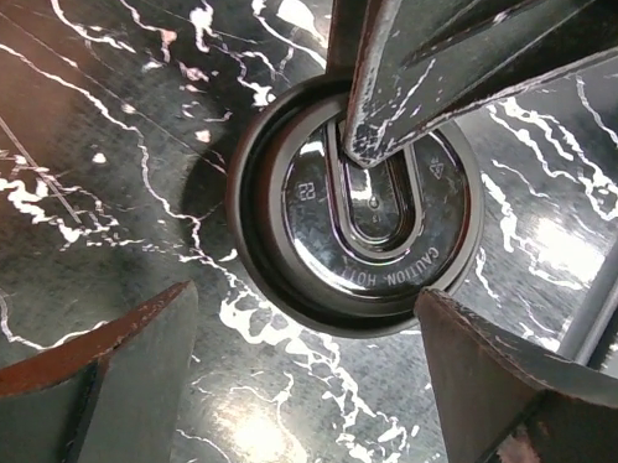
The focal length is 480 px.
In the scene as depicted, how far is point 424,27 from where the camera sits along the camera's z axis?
0.116 meters

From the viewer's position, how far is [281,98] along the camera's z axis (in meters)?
0.153

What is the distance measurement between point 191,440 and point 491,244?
0.666 ft

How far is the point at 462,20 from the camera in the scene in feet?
0.376

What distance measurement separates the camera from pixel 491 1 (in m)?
0.111

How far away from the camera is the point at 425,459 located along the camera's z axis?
0.286 m

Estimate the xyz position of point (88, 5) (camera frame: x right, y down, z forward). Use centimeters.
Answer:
(-10.0, -10.3, 22.0)

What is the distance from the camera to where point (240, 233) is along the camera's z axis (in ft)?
0.492

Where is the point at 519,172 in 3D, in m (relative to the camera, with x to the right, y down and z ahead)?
(0.131, -0.037, 0.297)

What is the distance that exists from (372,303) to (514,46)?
82mm

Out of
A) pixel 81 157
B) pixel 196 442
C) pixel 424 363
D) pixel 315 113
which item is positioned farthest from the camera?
pixel 424 363

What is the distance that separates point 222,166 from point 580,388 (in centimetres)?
19.7

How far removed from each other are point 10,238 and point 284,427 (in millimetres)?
163

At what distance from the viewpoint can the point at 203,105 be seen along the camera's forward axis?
23.8cm

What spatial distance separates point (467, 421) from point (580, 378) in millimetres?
33

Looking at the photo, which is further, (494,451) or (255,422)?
(255,422)

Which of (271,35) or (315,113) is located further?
(271,35)

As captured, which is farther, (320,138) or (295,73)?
(295,73)

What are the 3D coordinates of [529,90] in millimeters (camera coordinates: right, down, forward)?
(137, -87, 296)

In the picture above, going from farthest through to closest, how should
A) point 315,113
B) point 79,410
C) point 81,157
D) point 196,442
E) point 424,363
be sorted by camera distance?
point 424,363, point 196,442, point 81,157, point 315,113, point 79,410

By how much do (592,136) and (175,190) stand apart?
268 mm

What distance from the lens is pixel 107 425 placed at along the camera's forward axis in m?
0.083

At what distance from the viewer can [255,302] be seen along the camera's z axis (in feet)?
0.820
